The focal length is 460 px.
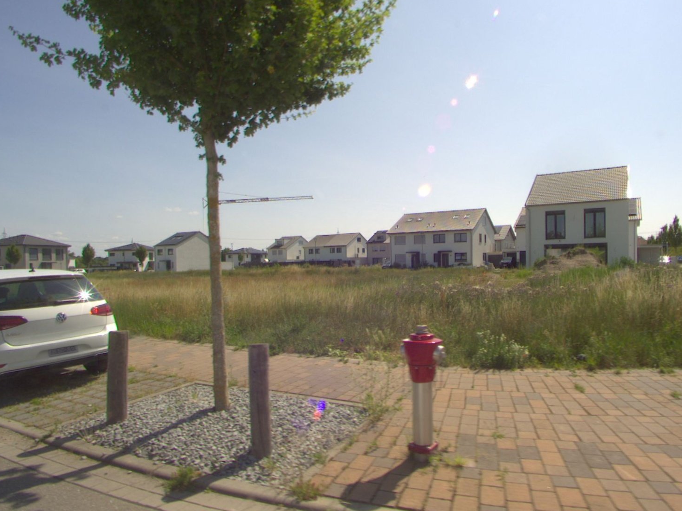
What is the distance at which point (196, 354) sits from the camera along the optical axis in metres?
7.56

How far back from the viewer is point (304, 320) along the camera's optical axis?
822cm

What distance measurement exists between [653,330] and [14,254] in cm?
9622

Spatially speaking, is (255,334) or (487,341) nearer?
(487,341)

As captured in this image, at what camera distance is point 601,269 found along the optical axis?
28.0 meters

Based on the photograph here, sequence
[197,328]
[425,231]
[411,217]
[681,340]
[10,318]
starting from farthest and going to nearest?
[411,217]
[425,231]
[197,328]
[681,340]
[10,318]

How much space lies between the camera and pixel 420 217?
7775 centimetres

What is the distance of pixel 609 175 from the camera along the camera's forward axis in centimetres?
4025

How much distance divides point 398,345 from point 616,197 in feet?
120

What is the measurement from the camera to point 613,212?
36.4 meters

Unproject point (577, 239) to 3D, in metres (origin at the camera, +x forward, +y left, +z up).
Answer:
(37.78, -20.16, 1.28)

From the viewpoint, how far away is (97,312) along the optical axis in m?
6.14

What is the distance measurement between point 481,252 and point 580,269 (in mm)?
45137

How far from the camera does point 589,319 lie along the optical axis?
674 cm

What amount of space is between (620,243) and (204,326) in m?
37.1

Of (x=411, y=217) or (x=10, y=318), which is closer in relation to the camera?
(x=10, y=318)

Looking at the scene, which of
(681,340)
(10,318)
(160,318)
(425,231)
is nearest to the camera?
(10,318)

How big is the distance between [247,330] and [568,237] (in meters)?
36.3

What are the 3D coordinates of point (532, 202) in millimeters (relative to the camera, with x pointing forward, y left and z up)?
(40361, -17207, 4590)

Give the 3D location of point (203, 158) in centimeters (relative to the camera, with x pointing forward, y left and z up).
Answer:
(446, 129, 88)

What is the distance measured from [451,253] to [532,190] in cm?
2749

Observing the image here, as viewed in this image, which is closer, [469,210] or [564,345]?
[564,345]

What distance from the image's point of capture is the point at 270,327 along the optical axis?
8704 mm
